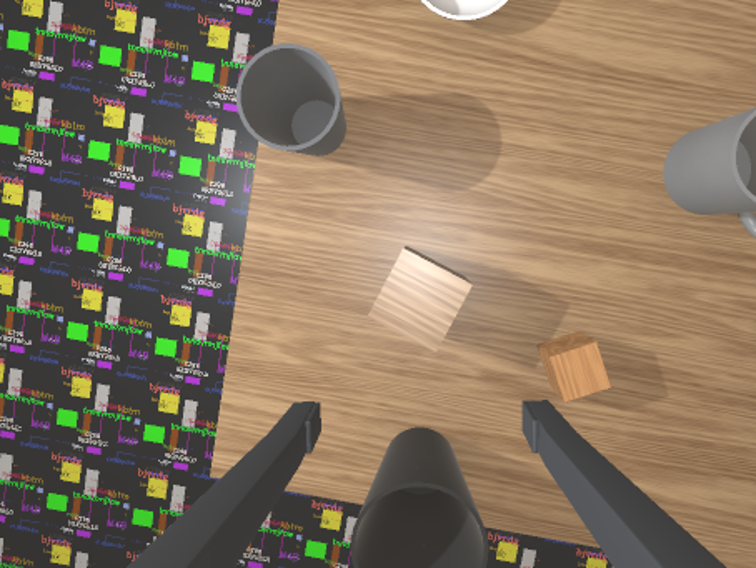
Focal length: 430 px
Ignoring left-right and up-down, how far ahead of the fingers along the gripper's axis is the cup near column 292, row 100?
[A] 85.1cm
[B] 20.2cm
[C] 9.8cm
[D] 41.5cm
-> B
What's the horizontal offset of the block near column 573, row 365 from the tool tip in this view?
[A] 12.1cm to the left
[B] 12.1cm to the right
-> B
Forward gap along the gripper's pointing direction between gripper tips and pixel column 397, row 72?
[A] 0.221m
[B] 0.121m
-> A
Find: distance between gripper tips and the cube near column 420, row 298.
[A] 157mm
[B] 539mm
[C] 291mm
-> A
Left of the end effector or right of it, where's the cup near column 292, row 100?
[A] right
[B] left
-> B
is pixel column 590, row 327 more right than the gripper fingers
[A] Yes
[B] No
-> A
